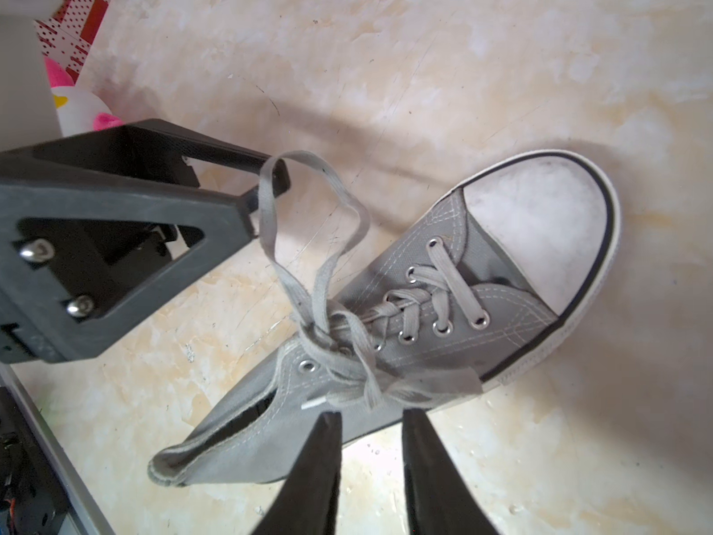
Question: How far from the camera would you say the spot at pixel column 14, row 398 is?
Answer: About 14.5 inches.

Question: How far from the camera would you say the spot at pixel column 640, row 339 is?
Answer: About 5.5 inches.

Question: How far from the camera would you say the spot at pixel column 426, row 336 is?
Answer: About 5.6 inches.

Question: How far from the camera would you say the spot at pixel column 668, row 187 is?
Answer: About 5.6 inches.

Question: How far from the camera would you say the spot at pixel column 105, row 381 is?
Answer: About 12.0 inches.

